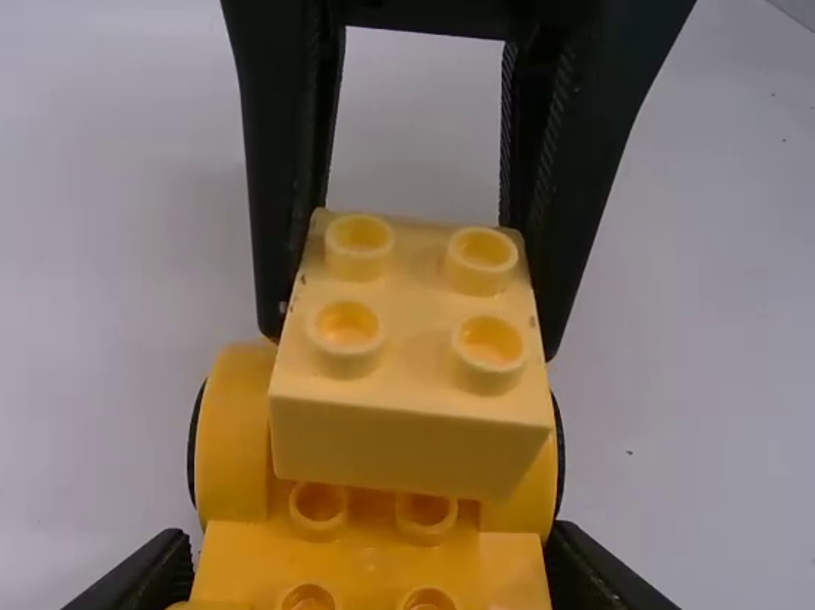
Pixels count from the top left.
how much do we translate the arm in the plane perpendicular to the gripper's axis to target the black wheel at pixel <192, 445>
(in cm)
Answer:
2.9 cm to the left, 1.8 cm up
how far should the hand go to the side and up or down to be in front of the yellow block at pixel <411, 380>
(in cm)
Answer:
0.5 cm to the right, 4.0 cm up
how much further does the gripper need to advance to be level with the black wheel at pixel <192, 445>
(in cm)
Answer:
0.7 cm
